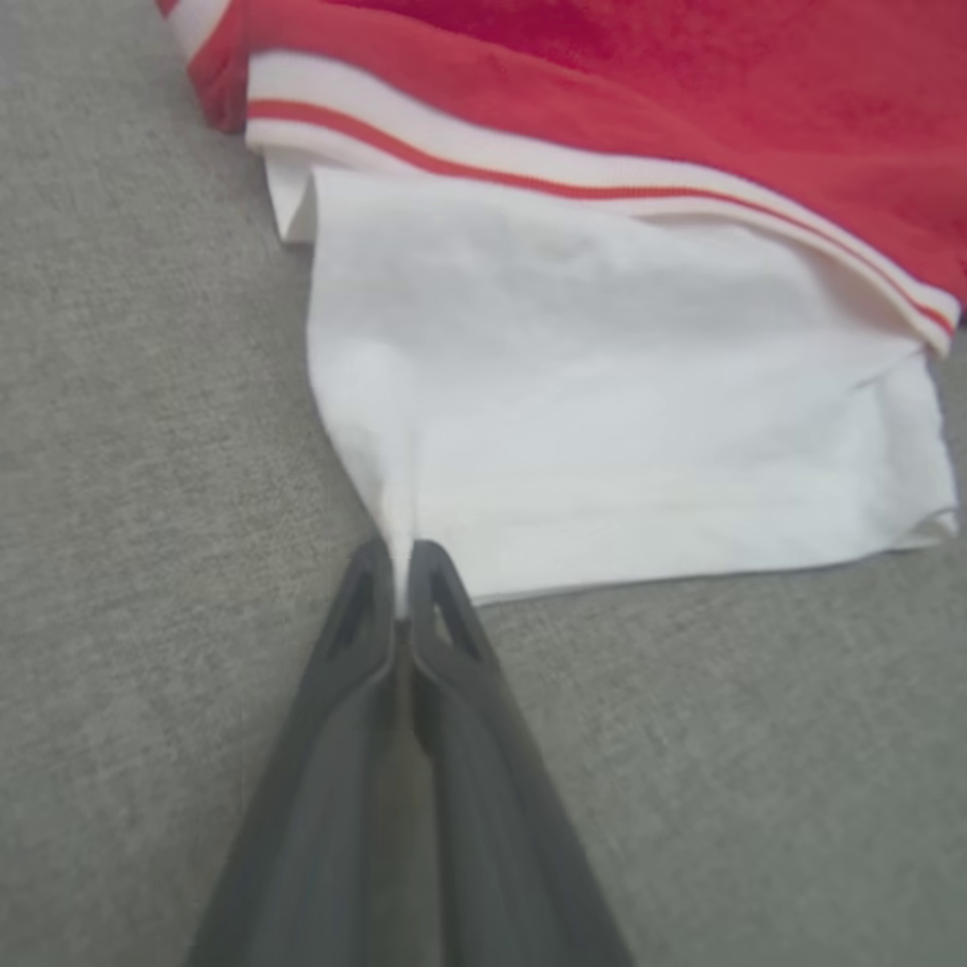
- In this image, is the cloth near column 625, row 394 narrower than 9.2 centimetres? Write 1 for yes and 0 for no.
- 1
